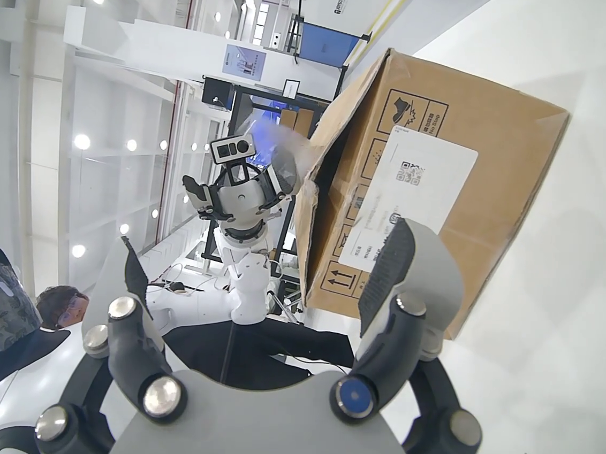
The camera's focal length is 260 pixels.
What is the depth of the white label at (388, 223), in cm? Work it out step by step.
True size ≈ 13.4 cm
Edge pixels: (364, 272), (433, 137)
Size in the image = √((433 - 364)² + (272 - 137)²) = 152 px
Depth = focal length × true size / size in the image = 260 × 13.4 / 152 = 22.9 cm
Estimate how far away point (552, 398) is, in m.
0.162
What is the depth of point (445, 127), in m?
0.206
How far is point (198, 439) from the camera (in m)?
0.053
